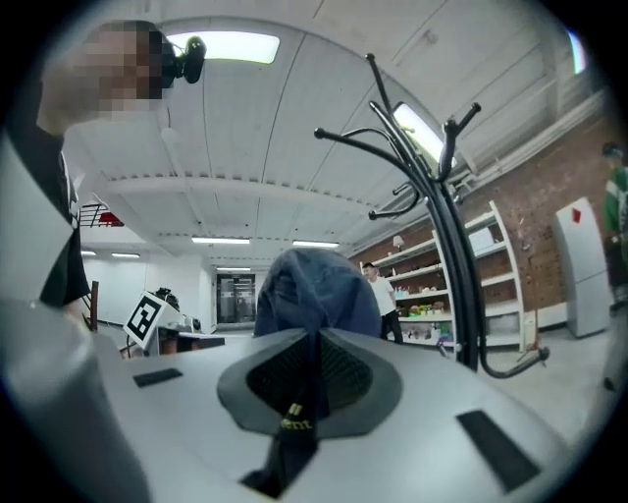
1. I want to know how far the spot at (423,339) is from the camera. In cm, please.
210 cm
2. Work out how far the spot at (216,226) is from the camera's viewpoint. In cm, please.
296 cm
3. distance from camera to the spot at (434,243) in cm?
216 cm
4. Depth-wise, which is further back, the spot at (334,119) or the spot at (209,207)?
the spot at (209,207)
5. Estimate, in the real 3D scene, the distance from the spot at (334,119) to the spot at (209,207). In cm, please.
249 cm
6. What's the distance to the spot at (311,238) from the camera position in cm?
429 cm
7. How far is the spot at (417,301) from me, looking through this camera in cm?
261 cm
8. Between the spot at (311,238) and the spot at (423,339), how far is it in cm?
360 cm
